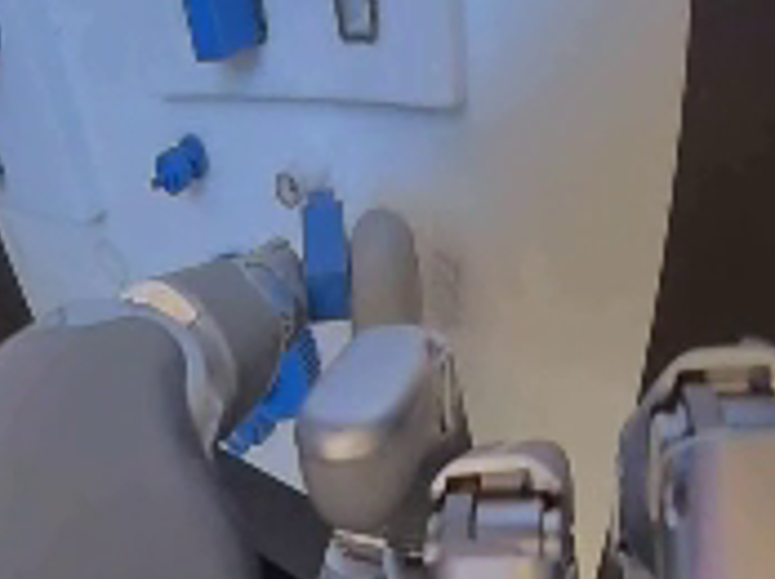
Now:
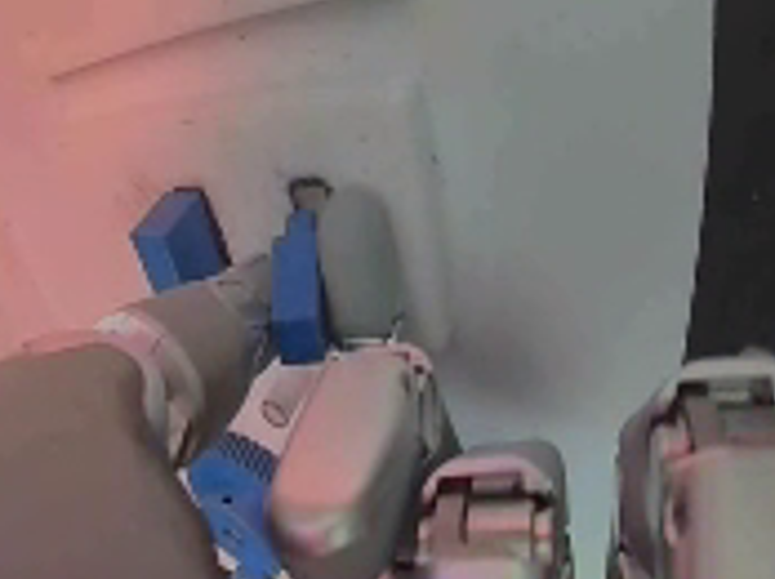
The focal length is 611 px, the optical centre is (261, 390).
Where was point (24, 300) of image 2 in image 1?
[59, 111]
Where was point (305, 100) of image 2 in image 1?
out of view
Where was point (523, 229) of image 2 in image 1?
out of view
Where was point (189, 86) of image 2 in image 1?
out of view
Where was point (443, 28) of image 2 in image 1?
out of view
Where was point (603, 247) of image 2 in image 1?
out of view
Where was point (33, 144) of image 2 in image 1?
out of view
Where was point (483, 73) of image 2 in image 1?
out of view
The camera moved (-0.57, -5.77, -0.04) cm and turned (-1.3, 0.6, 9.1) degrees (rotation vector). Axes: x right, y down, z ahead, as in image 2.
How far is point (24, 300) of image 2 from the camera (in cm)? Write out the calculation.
In image 1: (59, 111)
Lens distortion: too large to triangulate
Estimated depth ≈ 24.5 cm
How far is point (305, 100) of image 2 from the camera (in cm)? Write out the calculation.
In image 1: out of view, so can't triangulate
Estimated depth ≈ 11.8 cm
